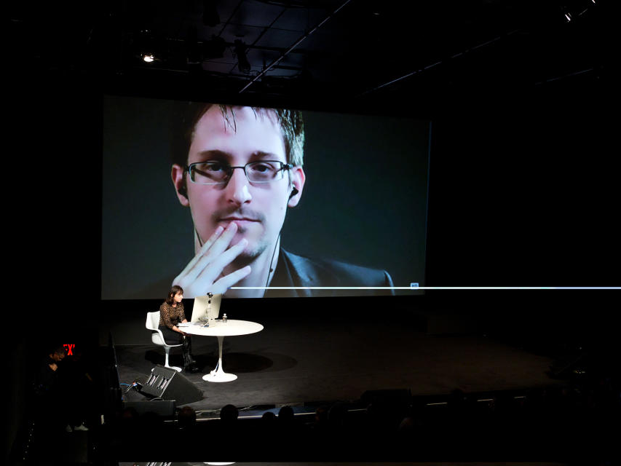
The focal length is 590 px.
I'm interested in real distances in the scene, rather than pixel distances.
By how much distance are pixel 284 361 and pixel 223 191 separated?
7.92ft

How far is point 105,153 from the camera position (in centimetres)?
777

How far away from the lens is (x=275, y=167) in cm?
824

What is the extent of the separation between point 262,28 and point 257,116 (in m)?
1.20

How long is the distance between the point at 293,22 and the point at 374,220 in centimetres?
317

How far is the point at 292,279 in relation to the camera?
8.54 m

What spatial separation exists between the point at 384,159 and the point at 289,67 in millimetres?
2017

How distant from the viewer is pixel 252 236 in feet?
27.0

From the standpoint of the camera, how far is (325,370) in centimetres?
688

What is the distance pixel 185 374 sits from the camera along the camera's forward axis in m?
6.70

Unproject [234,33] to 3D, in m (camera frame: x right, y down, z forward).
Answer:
(-0.99, -2.60, 7.65)

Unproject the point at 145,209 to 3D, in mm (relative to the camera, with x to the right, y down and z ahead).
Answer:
(-2226, -320, 7970)

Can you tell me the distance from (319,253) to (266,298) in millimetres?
1005

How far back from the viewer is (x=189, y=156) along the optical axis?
26.3ft

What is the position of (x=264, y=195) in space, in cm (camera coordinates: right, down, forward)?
(-64, -52, 818)

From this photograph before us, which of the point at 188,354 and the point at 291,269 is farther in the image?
the point at 291,269

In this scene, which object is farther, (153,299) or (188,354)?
(153,299)

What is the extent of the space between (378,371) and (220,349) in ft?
6.16

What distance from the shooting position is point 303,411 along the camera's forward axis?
15.8 ft

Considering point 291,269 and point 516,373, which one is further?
point 291,269

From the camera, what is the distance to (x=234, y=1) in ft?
21.3
